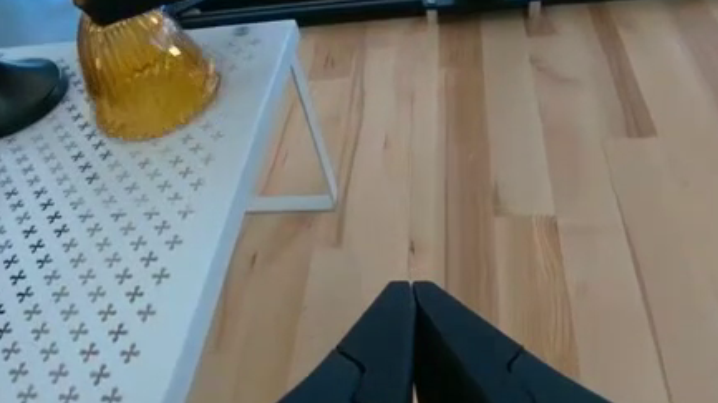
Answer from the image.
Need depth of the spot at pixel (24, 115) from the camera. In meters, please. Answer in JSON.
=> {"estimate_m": 0.298}
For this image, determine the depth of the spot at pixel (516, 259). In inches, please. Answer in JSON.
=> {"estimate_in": 15.0}
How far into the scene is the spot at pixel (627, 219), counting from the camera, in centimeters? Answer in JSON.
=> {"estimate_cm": 38.8}
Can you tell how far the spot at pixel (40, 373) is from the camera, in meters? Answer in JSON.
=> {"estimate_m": 0.191}
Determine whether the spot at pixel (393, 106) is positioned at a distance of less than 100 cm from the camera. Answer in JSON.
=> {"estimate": true}
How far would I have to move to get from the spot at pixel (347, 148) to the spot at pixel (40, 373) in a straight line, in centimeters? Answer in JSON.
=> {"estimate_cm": 34.0}
